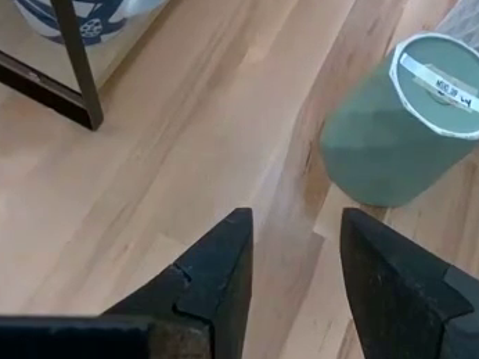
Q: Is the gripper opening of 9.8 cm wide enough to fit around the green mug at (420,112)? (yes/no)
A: Yes
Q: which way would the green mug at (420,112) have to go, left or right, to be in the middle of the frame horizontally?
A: Left
